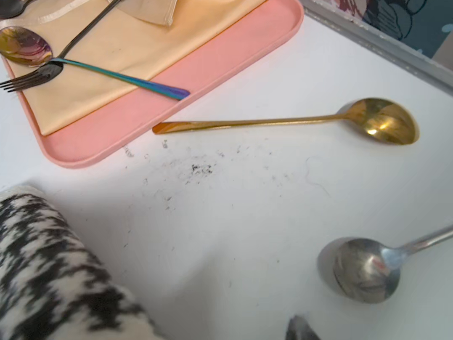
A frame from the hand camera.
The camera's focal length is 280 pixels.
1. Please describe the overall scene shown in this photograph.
A white surface holds a gold spoon and a silver spoon, with dark specks scattered between them. A pink tray in the upper left carries a pale orange cloth, a dark fork and a multicoloured spoon. A black and white patterned fabric item is visible in the lower left corner.
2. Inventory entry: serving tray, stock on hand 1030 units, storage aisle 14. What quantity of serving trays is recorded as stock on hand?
The recorded stock on hand is 1030 units.
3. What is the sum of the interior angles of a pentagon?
The interior angles of a pentagon sum to 540 degrees.
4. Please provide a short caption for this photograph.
Assorted cutlery on a white surface
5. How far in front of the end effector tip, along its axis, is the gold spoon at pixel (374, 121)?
approximately 146 mm
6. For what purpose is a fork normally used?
A fork is normally used for picking up food and bringing it to the mouth.
